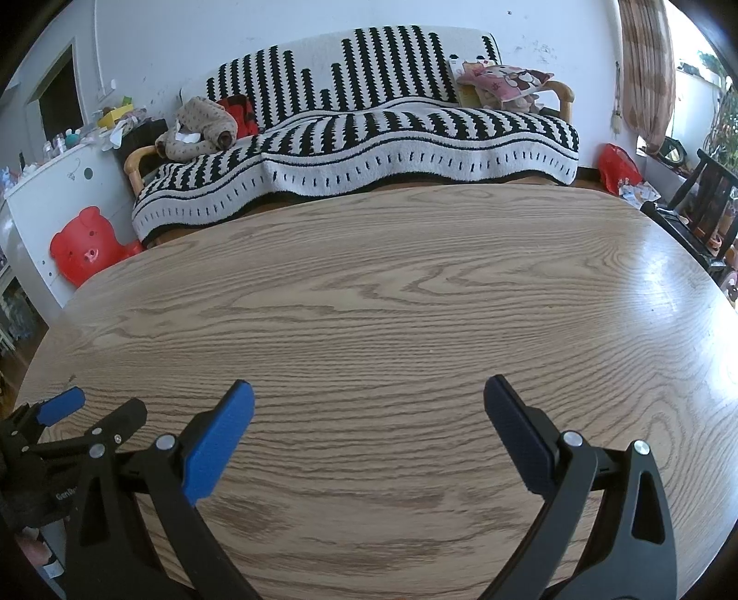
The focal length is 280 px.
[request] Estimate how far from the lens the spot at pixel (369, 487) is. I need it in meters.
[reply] Approximately 0.124 m.
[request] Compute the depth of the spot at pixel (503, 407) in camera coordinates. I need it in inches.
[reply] Approximately 3.4 in.
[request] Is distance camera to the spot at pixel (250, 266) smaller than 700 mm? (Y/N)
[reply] Y.
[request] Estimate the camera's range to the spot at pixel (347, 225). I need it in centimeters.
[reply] Approximately 31.4 cm.
